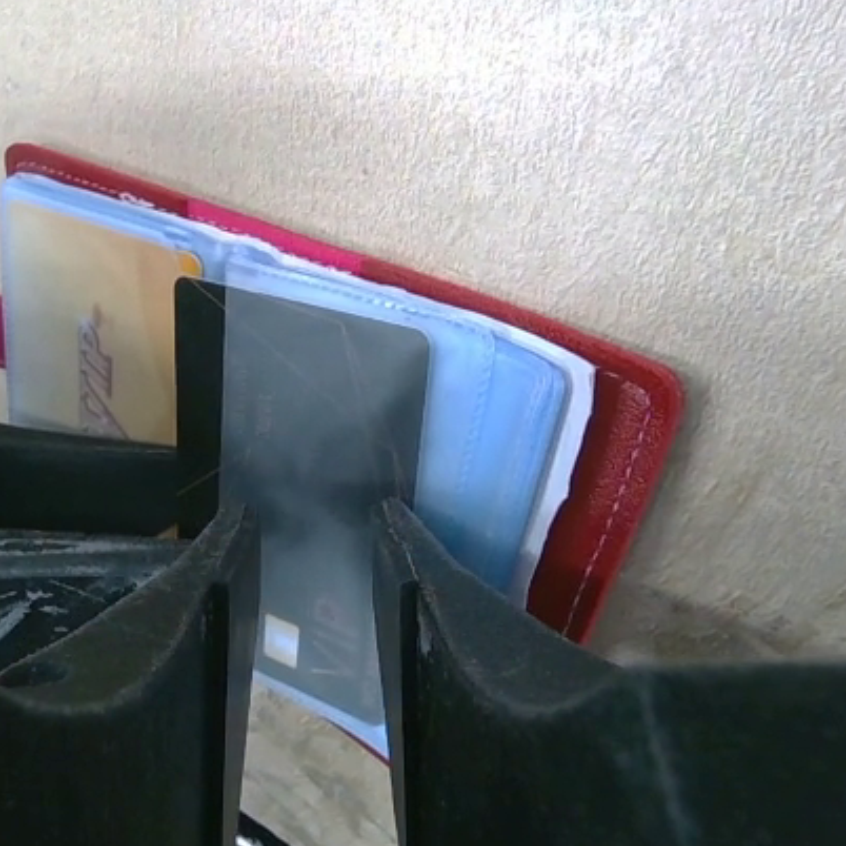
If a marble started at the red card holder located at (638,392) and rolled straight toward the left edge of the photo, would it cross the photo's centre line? yes
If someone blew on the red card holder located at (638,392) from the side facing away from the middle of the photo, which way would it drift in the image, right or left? left
